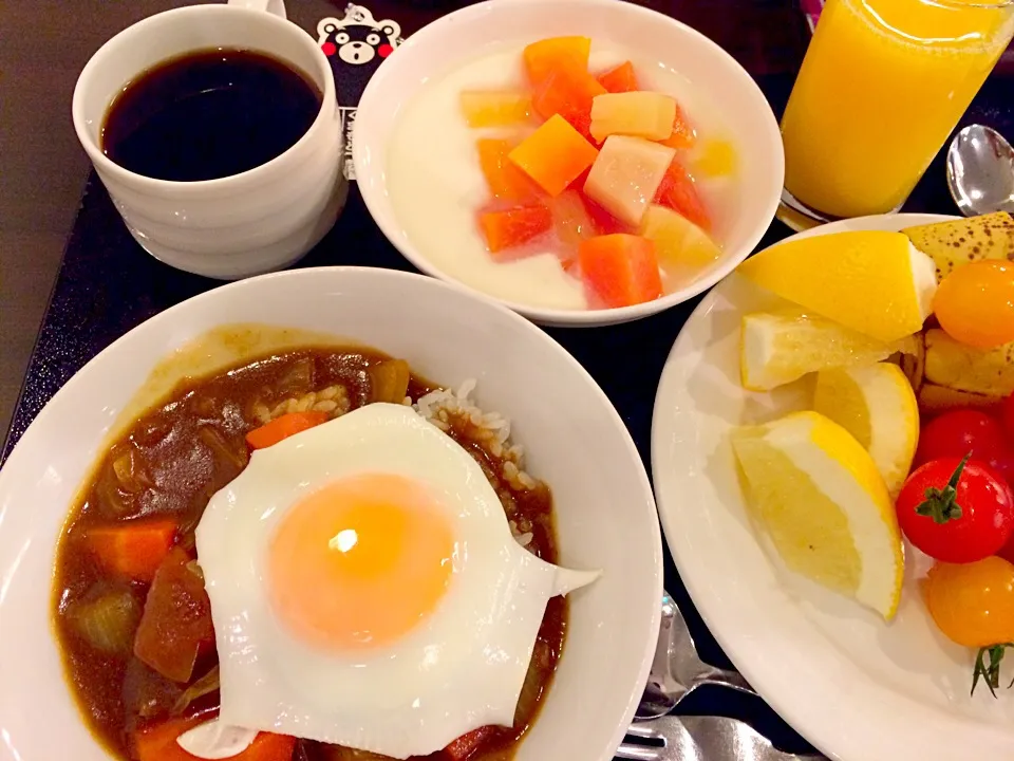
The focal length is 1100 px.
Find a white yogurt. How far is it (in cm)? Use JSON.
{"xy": [459, 181], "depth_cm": 38.3}
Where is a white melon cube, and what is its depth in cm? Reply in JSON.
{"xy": [627, 177], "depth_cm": 36.3}
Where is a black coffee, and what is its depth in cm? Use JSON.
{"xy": [209, 114], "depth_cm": 34.6}
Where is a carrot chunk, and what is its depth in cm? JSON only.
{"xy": [174, 619], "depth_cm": 28.3}
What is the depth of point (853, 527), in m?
0.32
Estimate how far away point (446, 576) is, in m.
0.29
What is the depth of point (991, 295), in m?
0.32
